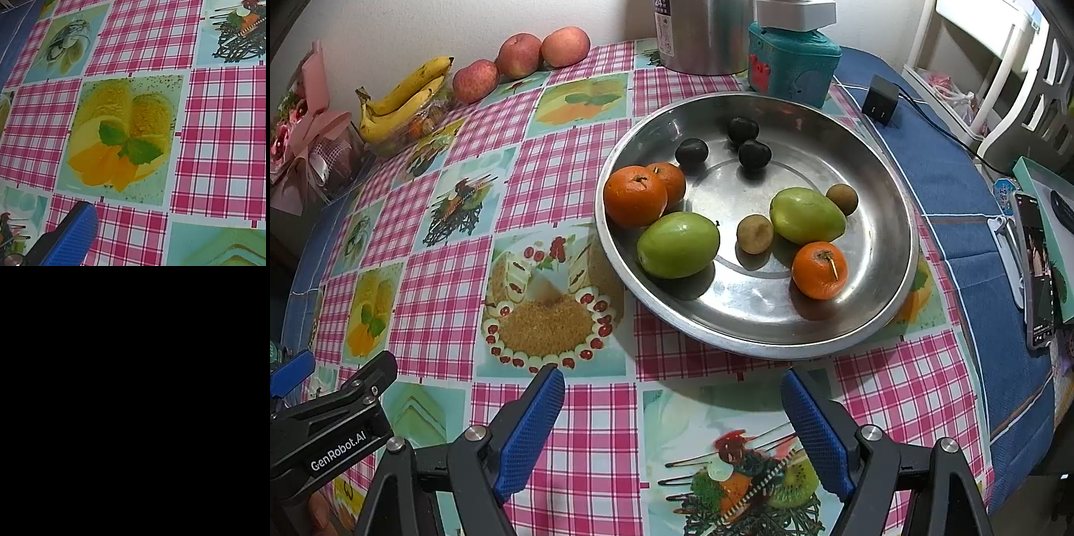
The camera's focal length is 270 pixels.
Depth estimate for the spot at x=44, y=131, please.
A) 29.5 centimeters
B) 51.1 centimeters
A
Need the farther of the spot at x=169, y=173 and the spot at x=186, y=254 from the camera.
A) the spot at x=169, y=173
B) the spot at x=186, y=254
A
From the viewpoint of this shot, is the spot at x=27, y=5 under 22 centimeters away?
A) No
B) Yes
A
